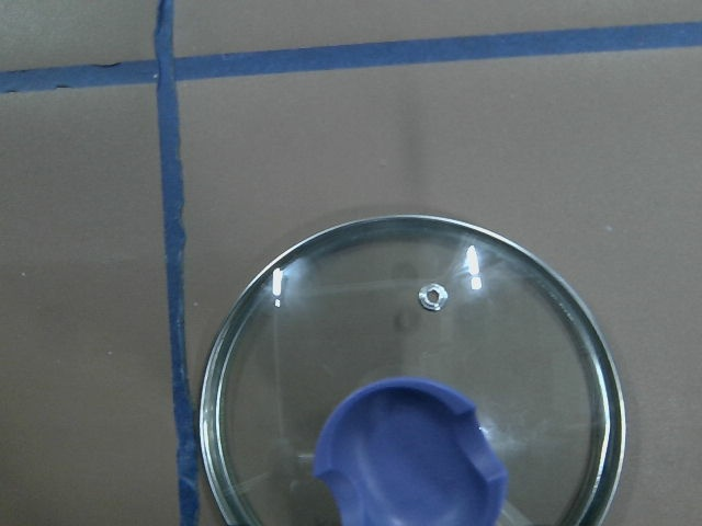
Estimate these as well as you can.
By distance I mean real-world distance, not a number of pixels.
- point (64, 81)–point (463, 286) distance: 20 centimetres
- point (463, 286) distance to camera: 22 centimetres
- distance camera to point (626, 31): 21 centimetres
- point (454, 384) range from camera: 22 centimetres
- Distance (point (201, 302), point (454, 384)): 12 centimetres
